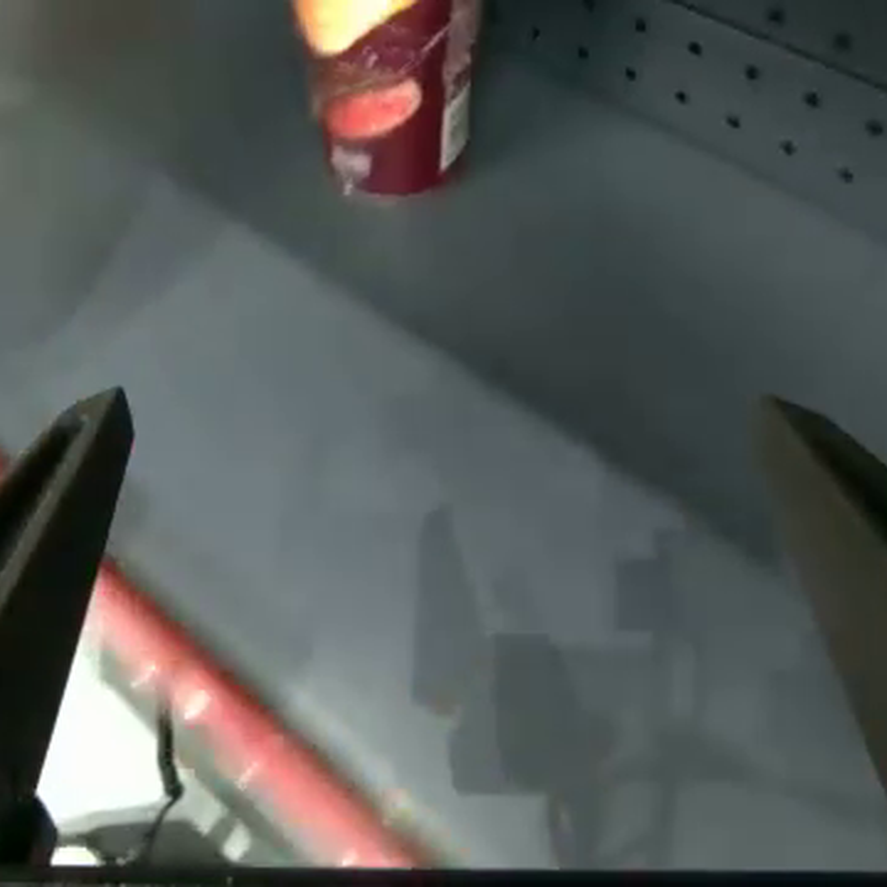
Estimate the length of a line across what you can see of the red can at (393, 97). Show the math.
True size ≈ 6.3 cm
Edges: (314, 97), (469, 97)
Size in the image = 469 - 314 = 155 px
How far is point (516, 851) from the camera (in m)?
0.263
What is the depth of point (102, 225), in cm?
38.2
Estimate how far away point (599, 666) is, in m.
0.287
